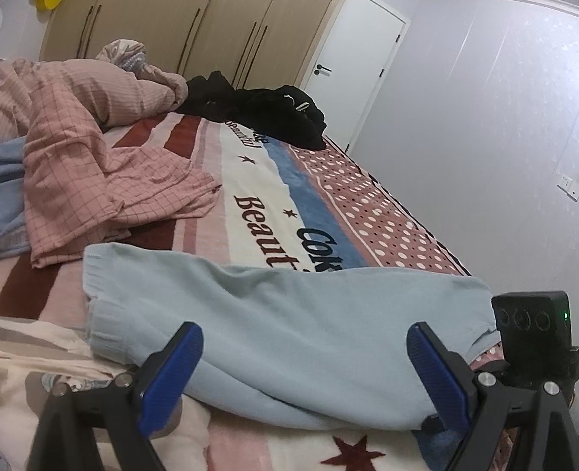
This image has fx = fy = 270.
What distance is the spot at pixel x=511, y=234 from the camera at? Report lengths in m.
About 1.232 meters from the camera.
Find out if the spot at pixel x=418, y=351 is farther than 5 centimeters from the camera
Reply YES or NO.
YES.
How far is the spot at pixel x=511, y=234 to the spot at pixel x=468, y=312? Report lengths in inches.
About 55.4 inches, straight-line.
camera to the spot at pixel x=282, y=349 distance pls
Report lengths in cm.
It's roughly 20.4 centimeters from the lens.
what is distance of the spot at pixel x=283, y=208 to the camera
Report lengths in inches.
Roughly 18.7 inches.
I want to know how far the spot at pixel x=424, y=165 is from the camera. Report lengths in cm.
Somewhere near 195.1 centimeters.
